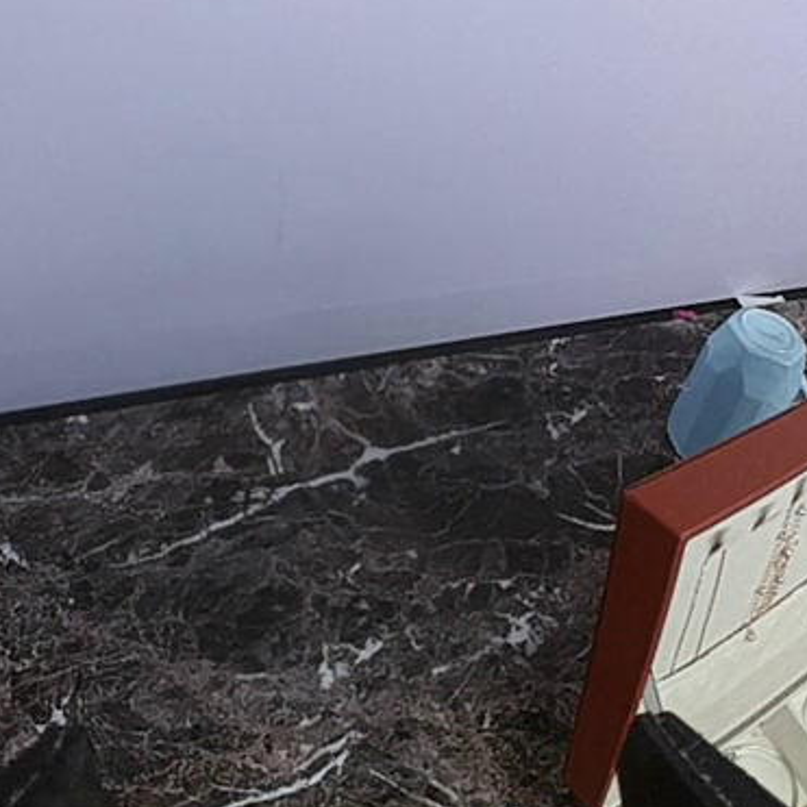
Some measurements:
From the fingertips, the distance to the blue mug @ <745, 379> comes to 449 millimeters.
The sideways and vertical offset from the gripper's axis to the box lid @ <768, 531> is 167 millimeters to the right and 79 millimeters down.
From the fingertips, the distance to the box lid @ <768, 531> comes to 240 millimeters.
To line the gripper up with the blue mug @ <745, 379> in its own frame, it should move 262 millimeters to the right and 101 millimeters down.
